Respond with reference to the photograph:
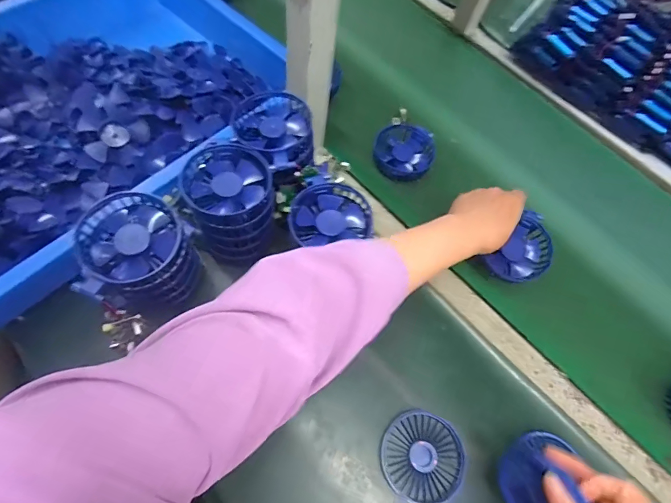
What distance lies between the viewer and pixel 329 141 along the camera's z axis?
1.903 feet

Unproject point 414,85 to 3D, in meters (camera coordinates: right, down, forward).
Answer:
(0.143, -0.302, 0.702)

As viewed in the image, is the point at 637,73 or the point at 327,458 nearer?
the point at 327,458

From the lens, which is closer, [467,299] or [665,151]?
[467,299]

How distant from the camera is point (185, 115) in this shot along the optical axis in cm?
49.0

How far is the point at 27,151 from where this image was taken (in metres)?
0.473

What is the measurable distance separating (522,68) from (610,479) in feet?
2.125

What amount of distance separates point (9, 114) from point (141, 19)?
0.248 meters

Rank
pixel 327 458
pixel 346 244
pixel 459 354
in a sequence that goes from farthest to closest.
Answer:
pixel 459 354
pixel 327 458
pixel 346 244

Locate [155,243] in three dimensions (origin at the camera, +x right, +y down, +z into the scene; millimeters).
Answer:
(-175, -8, 377)

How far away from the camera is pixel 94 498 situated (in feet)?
0.462

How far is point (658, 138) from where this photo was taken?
61.5 cm

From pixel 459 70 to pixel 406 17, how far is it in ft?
0.457

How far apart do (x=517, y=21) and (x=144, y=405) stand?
0.883 metres

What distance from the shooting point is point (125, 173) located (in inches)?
18.28

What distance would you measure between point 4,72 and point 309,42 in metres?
0.433

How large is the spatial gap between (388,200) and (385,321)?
259 mm

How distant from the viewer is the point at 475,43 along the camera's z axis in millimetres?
713

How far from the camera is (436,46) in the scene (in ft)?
2.351

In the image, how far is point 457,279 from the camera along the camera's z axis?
49.8cm

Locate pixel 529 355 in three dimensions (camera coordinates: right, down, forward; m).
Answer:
(0.234, 0.126, 0.466)

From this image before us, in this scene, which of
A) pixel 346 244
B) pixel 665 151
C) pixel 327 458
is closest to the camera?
pixel 346 244

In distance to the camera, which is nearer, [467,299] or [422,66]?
[467,299]
